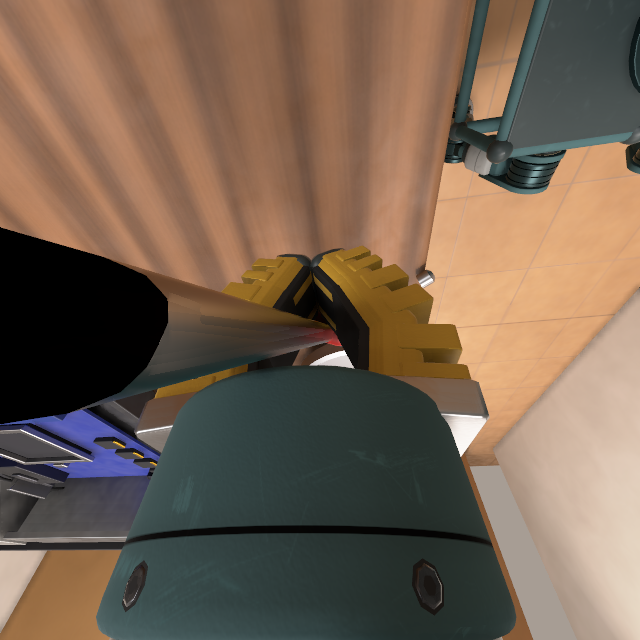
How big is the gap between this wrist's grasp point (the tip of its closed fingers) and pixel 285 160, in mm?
146

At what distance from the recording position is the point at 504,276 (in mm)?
1143

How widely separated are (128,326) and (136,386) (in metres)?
0.013

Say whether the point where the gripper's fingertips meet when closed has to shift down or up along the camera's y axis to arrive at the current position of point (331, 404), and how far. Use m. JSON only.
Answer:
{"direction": "down", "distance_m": 0.026}

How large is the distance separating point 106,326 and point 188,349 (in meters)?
0.010

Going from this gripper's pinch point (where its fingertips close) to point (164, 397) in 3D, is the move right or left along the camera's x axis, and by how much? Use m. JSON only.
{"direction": "left", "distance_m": 0.037}

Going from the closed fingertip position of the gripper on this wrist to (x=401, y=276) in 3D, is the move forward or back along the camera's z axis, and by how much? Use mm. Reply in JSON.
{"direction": "back", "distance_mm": 28}

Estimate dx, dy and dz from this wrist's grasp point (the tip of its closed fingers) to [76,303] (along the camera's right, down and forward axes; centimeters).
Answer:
(-1.8, 1.1, -9.7)

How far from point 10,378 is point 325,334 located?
0.090m

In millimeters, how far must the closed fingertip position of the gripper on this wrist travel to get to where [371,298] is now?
39

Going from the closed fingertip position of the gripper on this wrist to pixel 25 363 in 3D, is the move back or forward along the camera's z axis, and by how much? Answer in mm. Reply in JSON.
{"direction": "back", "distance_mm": 100}

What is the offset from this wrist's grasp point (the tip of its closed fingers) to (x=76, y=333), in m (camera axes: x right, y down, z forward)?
(-0.018, 0.013, -0.096)

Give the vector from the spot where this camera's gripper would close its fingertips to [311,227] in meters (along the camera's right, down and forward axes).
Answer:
(-0.006, -0.075, 0.125)

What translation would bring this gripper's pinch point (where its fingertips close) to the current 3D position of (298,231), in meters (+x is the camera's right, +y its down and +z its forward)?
(-0.019, -0.072, 0.128)

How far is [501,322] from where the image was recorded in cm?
134.4

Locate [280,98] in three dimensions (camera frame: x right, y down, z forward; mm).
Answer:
(-27, -153, 178)

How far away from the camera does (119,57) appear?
0.165m

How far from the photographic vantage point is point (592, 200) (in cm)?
91.5

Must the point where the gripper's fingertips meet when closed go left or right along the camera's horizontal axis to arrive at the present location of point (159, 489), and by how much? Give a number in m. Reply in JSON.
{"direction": "left", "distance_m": 0.023}

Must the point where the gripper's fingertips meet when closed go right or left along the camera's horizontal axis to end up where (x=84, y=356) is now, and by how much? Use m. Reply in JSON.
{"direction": "left", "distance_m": 0.018}
